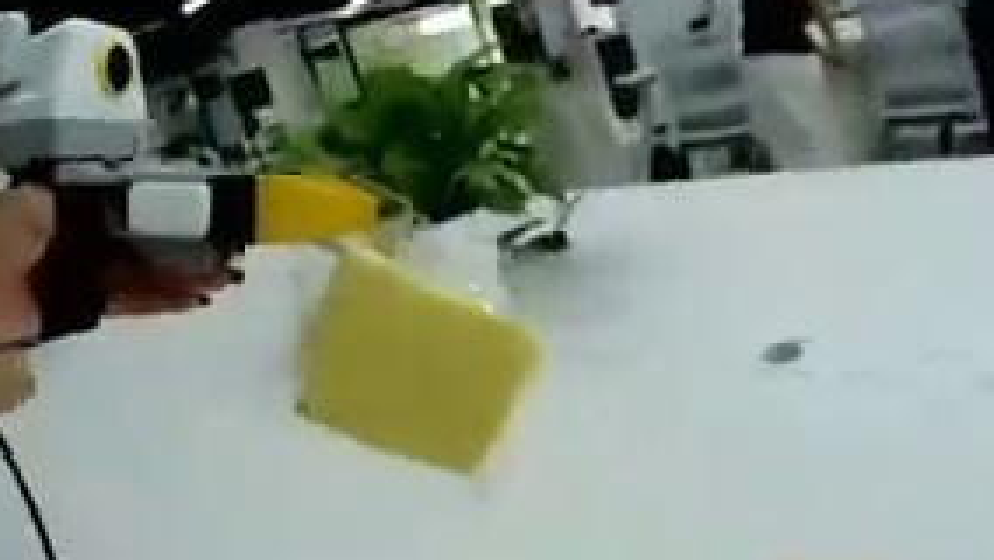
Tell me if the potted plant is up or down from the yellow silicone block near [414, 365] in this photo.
up
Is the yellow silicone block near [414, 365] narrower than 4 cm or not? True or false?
false
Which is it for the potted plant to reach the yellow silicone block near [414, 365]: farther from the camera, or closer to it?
closer
